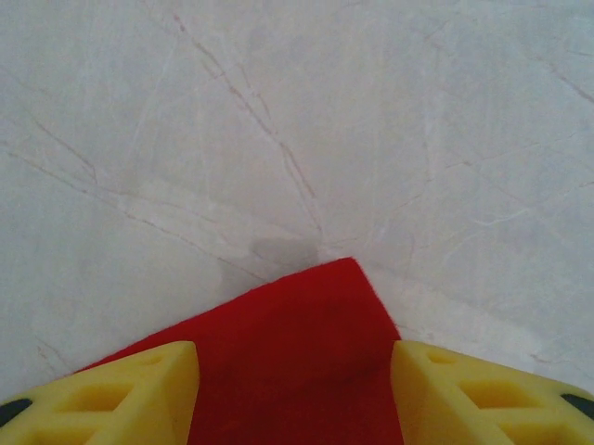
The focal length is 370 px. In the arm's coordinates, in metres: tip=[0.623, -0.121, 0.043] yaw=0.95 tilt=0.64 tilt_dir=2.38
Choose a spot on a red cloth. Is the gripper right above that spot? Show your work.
Red cloth: at (293, 354)
Where the gripper would land: (289, 352)
Offset right in the picture ≈ 0.001 m
Offset up in the picture ≈ 0.000 m
Picture right, in the arm's axes = (cos(yaw), sin(yaw)) = (cos(0.95), sin(0.95)) = (0.582, 0.813)
Picture up, in the arm's axes = (-sin(yaw), cos(yaw)) = (-0.813, 0.582)
Move = offset right × picture right + offset up × picture up = 0.001 × (0.582, 0.813) + 0.000 × (-0.813, 0.582) = (0.001, 0.001) m
Target = tip + move = (0.623, -0.121) + (0.001, 0.001) = (0.624, -0.120) m
Length of the move = √(0.001² + 0.001²) = 0.001 m
Lined up (within 0.02 m)? 0.001 < 0.02, so yes
